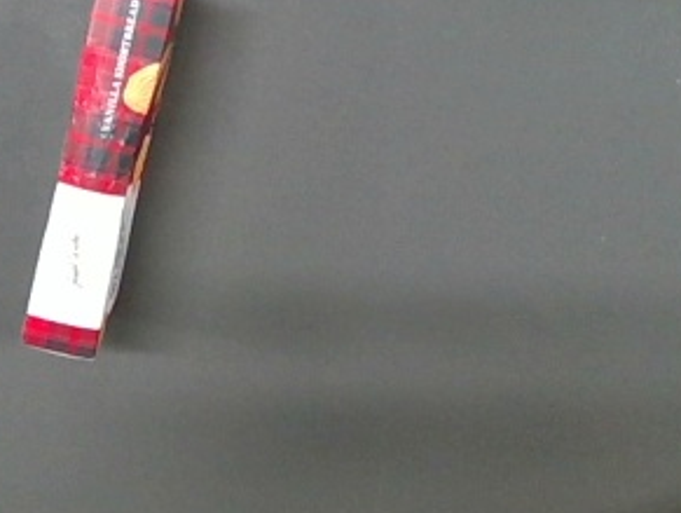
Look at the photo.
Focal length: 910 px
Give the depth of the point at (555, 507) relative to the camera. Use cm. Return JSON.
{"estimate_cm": 61.9}
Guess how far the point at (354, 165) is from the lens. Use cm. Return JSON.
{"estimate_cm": 55.3}
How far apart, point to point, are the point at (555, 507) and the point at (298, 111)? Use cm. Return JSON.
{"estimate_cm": 30.8}
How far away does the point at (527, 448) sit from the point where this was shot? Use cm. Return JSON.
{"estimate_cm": 60.7}
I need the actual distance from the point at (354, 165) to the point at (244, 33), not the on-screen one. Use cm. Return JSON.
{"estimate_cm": 10.2}
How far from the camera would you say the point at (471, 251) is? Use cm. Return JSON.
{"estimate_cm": 57.5}
